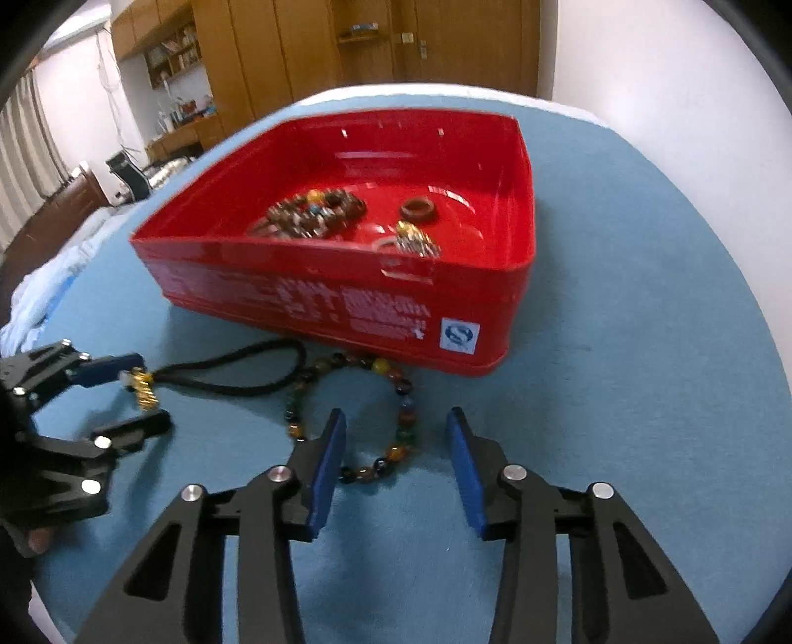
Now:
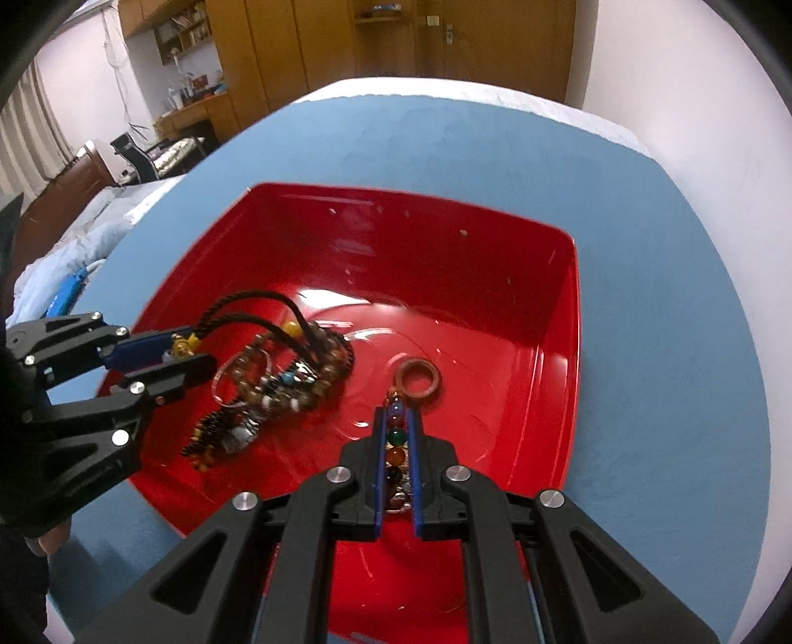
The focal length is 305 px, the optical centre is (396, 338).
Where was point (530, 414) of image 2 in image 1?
[510, 221]
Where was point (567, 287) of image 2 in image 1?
[516, 142]
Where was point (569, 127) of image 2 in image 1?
[530, 108]
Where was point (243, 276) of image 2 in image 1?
[271, 181]
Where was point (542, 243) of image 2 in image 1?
[496, 127]
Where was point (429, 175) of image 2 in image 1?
hidden
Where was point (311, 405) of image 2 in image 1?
[335, 221]
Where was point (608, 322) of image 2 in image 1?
[565, 193]
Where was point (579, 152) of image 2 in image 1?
[537, 121]
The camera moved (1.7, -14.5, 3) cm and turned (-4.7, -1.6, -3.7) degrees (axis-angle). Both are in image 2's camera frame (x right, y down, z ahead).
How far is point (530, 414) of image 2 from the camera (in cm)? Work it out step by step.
Same point in image 1: (510, 221)
Lens distortion: too large to triangulate
Estimated depth ≈ 16.7 cm
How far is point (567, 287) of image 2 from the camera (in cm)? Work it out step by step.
Same point in image 1: (516, 142)
Lens distortion: too large to triangulate
Estimated depth ≈ 15.7 cm
